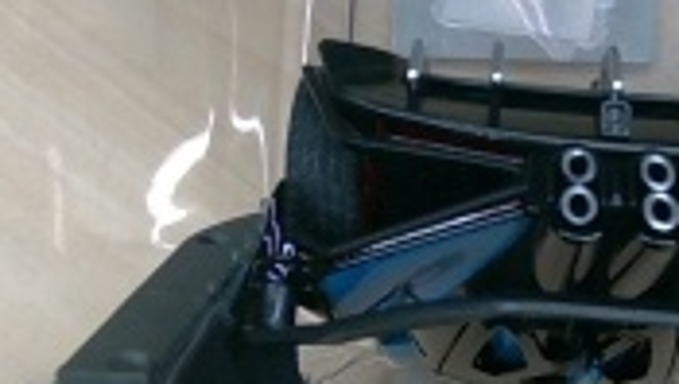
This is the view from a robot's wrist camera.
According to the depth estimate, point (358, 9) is 23.6 cm from the camera.
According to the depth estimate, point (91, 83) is 24.8 cm from the camera.
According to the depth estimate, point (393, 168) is 9.4 cm from the camera.
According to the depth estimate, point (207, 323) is 7.8 cm from the camera.
